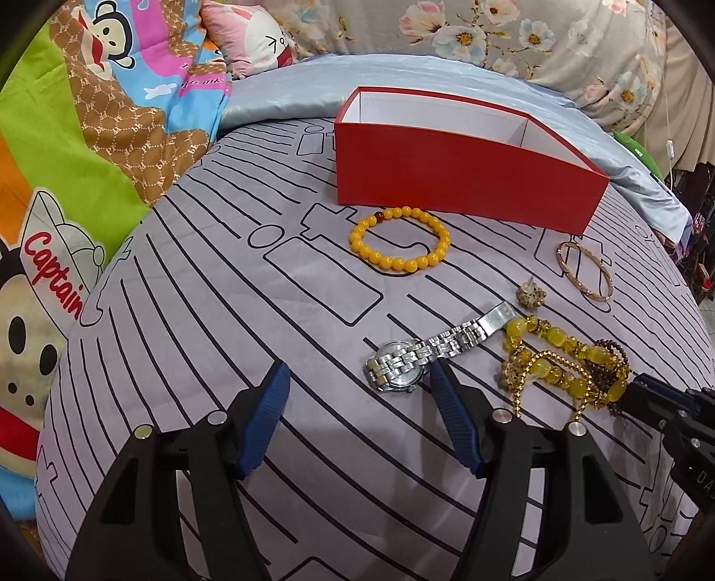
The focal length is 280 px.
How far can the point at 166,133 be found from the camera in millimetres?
295

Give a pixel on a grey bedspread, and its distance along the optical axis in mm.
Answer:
[224,313], 141 mm

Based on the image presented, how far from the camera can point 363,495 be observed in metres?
0.088

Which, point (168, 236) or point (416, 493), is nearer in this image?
point (416, 493)

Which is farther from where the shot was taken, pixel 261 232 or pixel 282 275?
pixel 261 232

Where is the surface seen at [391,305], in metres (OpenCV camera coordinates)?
(0.018, 0.008, 0.147)

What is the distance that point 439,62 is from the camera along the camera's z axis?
745 mm

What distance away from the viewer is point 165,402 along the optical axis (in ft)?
0.350

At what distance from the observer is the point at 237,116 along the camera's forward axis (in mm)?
332

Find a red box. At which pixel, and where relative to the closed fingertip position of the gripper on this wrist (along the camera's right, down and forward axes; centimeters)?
(460,179), offset (7.3, -11.3, 4.3)

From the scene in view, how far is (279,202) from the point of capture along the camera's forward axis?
207 mm

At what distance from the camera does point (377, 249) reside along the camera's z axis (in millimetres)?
173

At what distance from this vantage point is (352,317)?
0.465 feet

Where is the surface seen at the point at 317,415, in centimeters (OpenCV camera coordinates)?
(-1.8, 5.5, 11.1)

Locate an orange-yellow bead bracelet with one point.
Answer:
(400, 246)

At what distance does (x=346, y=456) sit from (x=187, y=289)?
5.33 inches

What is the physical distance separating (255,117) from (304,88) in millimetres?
114

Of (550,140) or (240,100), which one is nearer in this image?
(550,140)

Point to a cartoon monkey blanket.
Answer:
[90,157]

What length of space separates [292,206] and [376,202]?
0.066 metres

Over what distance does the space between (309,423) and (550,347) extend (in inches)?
5.37

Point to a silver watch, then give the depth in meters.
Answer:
(402, 371), 0.120 meters
